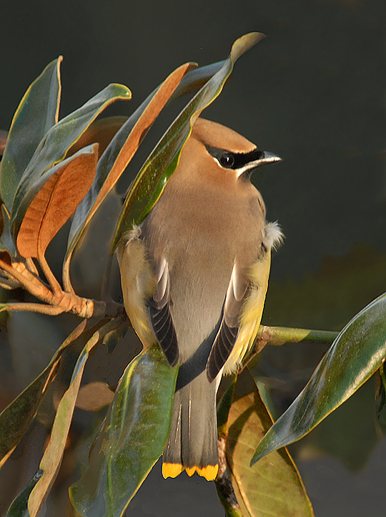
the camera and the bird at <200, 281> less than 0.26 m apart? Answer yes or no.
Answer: no
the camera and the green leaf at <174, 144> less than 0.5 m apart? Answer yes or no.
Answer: yes
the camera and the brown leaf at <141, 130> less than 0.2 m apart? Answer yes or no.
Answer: no
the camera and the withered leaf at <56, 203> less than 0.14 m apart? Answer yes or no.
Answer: no
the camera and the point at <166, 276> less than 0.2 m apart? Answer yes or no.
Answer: no
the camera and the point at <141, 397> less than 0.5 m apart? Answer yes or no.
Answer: yes
